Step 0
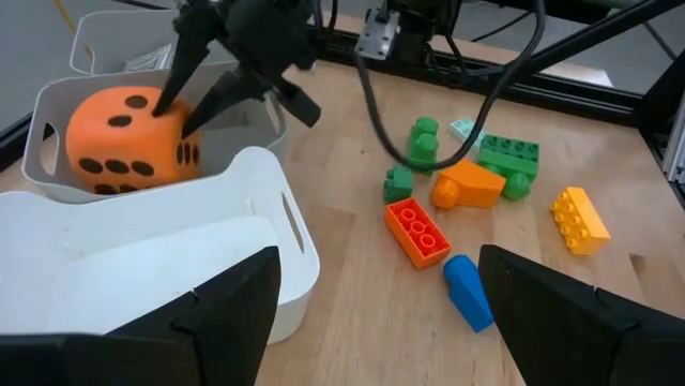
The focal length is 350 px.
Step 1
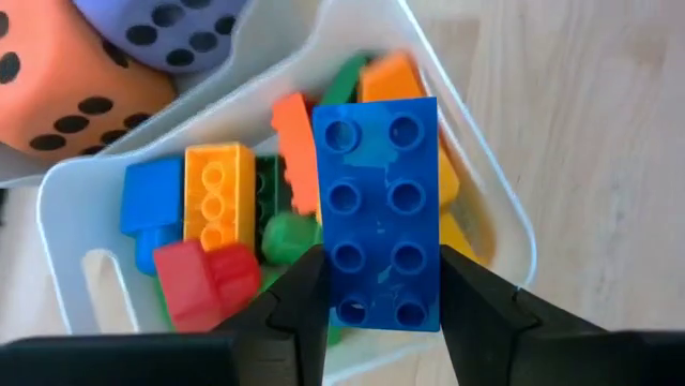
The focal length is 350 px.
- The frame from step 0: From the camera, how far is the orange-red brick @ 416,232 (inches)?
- 12.3 in.
